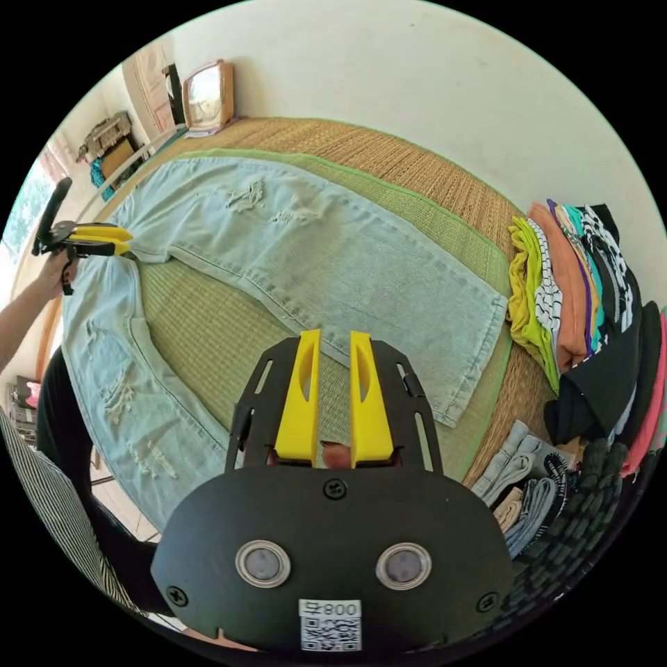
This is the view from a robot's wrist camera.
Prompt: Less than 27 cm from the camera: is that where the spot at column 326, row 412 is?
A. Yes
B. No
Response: A

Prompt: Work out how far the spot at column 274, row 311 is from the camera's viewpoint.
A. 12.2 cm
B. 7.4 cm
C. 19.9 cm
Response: C

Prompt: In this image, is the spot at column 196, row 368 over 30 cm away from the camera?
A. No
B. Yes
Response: A

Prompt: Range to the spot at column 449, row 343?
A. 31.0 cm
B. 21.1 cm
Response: B

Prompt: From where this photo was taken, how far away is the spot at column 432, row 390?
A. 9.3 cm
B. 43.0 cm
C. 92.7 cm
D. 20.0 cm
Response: D

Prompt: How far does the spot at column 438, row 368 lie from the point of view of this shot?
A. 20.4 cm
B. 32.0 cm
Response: A

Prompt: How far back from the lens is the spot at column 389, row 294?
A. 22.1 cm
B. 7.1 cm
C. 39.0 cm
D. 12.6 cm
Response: A

